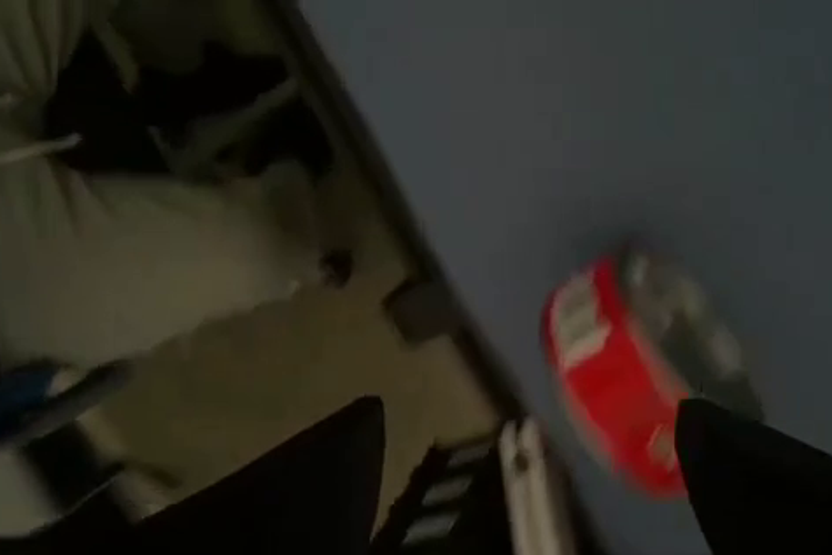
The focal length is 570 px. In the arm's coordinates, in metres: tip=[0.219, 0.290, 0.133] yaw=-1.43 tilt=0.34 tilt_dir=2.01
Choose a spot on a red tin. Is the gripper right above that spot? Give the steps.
Red tin: at (620, 389)
Where the gripper would land: (598, 271)
Offset right in the image: about 0.012 m
Offset up in the image: about -0.026 m
Image right, in the arm's axes = (cos(yaw), sin(yaw)) = (cos(-1.43), sin(-1.43)) = (0.140, -0.990)
Image up, in the arm's axes = (-sin(yaw), cos(yaw)) = (0.990, 0.140)
Move = offset right * image right + offset up * image up = 0.012 * (0.140, -0.990) + (-0.026) * (0.990, 0.140) = (-0.024, -0.016) m
Target = tip + move = (0.219, 0.290) + (-0.024, -0.016) = (0.195, 0.274) m
Length of the move = sqrt((-0.024)^2 + (-0.016)^2) = 0.029 m
Lined up (within 0.02 m)? 0.029 >= 0.02, so no
